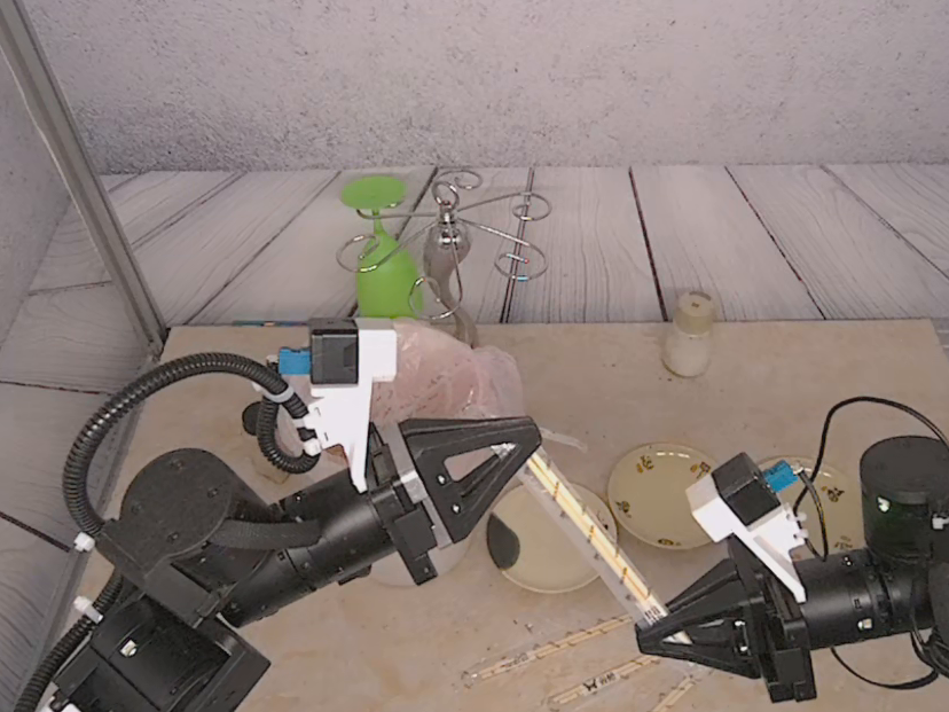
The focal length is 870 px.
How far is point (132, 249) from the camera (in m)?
1.17
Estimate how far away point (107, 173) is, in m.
1.07
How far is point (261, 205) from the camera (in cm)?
111.7
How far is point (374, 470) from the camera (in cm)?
46.8
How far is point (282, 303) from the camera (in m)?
1.25
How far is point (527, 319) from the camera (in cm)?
127.0
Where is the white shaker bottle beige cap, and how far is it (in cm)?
(688, 349), 116.6 cm
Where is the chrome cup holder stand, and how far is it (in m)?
(451, 223), 0.924 m
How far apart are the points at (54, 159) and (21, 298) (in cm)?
18.5
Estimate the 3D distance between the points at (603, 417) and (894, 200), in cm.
47.1
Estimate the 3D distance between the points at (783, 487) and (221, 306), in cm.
95.3
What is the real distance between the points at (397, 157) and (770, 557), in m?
0.74
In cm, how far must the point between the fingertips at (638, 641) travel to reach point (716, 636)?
5.5
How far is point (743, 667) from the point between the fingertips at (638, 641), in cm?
6.8
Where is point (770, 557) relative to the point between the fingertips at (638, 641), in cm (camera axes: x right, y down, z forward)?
7.3, -6.5, -4.8
